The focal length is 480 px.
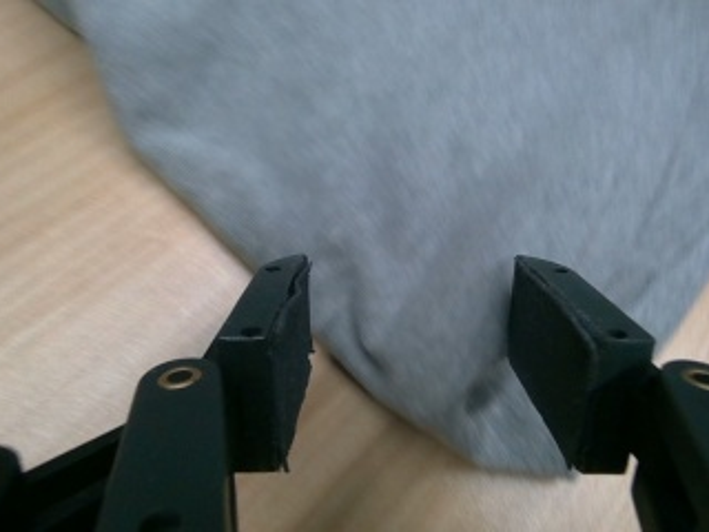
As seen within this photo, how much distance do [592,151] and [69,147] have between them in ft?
0.515

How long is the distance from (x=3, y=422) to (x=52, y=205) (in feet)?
0.188

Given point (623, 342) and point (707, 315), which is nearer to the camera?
point (623, 342)

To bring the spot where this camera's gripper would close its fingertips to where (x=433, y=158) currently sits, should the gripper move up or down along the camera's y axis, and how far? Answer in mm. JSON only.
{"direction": "up", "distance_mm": 37}

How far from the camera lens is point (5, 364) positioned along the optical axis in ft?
0.376

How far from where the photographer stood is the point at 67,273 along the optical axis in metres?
0.125

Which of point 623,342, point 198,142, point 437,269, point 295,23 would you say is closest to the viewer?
point 623,342

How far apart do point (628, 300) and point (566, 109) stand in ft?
0.227

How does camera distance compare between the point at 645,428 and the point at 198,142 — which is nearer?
the point at 645,428

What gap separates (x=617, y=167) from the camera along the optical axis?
0.145 metres

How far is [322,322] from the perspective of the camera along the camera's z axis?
0.346 ft

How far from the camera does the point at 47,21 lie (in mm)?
161

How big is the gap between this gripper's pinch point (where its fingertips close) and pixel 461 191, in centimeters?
3.6

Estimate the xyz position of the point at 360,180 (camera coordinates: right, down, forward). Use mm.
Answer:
(2, -22, 126)

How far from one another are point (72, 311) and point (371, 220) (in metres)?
0.078

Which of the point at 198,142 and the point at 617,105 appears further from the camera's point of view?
the point at 617,105

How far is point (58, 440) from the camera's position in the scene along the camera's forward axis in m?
0.109

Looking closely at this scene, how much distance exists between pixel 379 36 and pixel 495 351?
11.1cm

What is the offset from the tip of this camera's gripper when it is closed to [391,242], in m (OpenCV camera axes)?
(-0.003, -0.013, 0.004)

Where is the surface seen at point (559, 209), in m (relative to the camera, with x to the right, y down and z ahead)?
(0.057, -0.016, 0.132)

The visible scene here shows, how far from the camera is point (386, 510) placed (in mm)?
108

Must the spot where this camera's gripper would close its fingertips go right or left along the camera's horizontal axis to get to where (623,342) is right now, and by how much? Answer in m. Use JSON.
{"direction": "right", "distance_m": 0.027}

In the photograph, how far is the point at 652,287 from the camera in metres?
0.130

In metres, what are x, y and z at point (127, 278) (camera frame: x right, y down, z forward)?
(-0.059, 0.003, 0.126)

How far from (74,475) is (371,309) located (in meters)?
0.062

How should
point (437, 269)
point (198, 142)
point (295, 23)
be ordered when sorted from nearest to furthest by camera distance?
point (437, 269), point (198, 142), point (295, 23)

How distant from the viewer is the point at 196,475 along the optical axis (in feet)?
0.164
